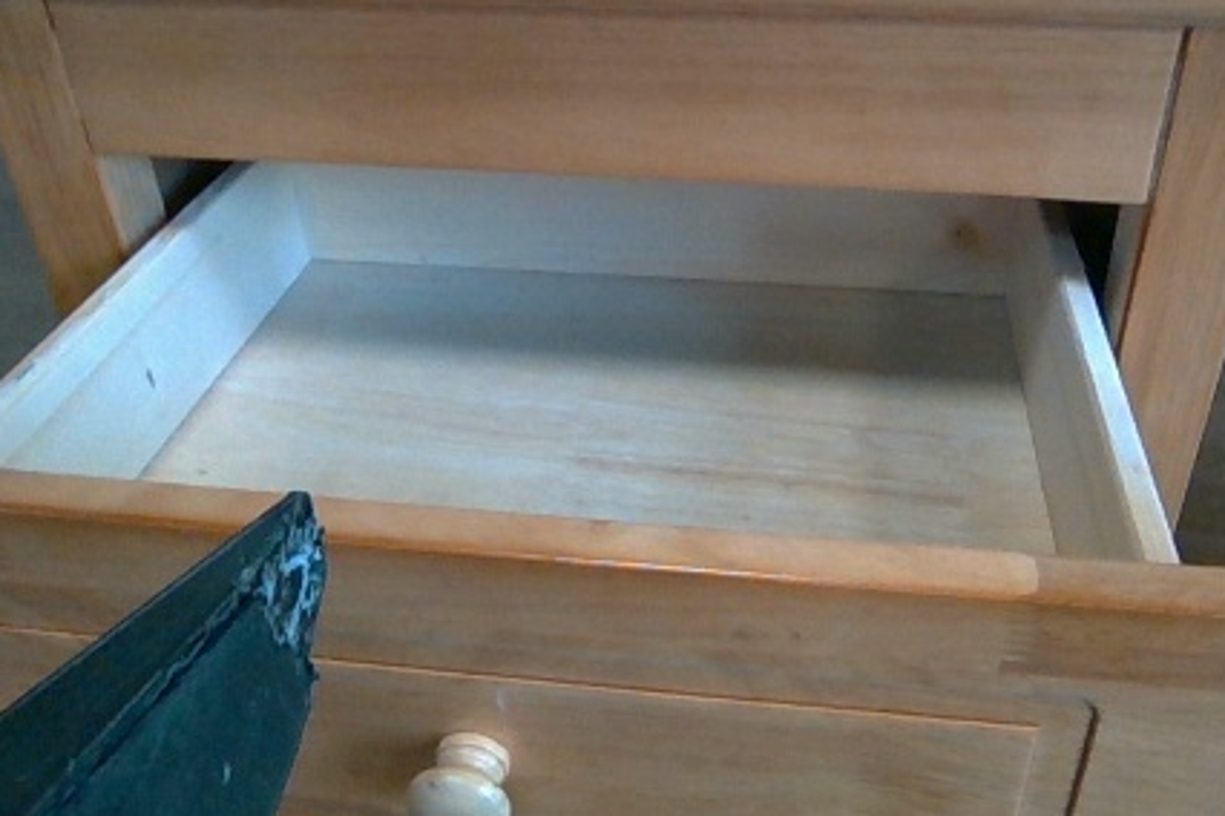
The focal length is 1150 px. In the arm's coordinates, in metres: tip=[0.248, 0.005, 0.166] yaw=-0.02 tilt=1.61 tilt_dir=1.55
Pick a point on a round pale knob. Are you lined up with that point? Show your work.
Round pale knob: pixel (461, 791)
Spot straight below the gripper: below the picture
Offset right in the picture: about -0.064 m
Offset up in the picture: about 0.099 m
Picture right, in the arm's axes = (cos(yaw), sin(yaw)) = (cos(-0.02), sin(-0.02)) = (1.000, -0.020)
Picture up, in the arm's axes = (-sin(yaw), cos(yaw)) = (0.020, 1.000)
Move = offset right * picture right + offset up * picture up = -0.064 * (1.000, -0.020) + 0.099 * (0.020, 1.000) = (-0.062, 0.100) m
Target = tip + move = (0.248, 0.005) + (-0.062, 0.100) = (0.186, 0.105) m
Length of the move = sqrt((-0.062)^2 + 0.100^2) = 0.118 m
Lined up (within 0.02 m)? 0.118 >= 0.02, so no
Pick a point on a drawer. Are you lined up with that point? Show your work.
Drawer: pixel (625, 395)
Spot straight below the gripper: below the picture
Offset right in the picture: about -0.037 m
Offset up in the picture: about 0.309 m
Picture right, in the arm's axes = (cos(yaw), sin(yaw)) = (cos(-0.02), sin(-0.02)) = (1.000, -0.020)
Picture up, in the arm's axes = (-sin(yaw), cos(yaw)) = (0.020, 1.000)
Move = offset right * picture right + offset up * picture up = -0.037 * (1.000, -0.020) + 0.309 * (0.020, 1.000) = (-0.031, 0.310) m
Target = tip + move = (0.248, 0.005) + (-0.031, 0.310) = (0.217, 0.315) m
Length of the move = sqrt((-0.031)^2 + 0.310^2) = 0.312 m
Lined up (within 0.02 m)? 0.312 >= 0.02, so no
